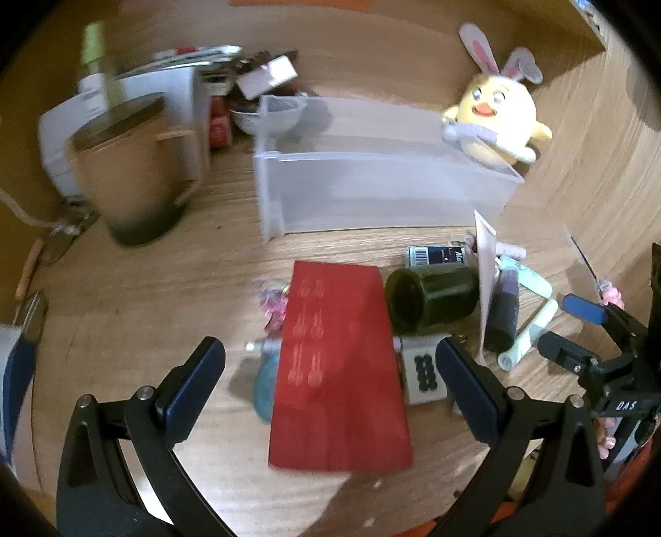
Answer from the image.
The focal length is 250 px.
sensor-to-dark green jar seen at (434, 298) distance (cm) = 13
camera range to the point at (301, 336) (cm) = 11
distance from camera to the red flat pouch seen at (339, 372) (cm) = 10
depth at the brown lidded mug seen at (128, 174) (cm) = 13
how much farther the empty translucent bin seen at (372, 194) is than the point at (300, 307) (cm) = 6
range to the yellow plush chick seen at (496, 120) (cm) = 29
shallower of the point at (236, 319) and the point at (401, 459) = point at (401, 459)
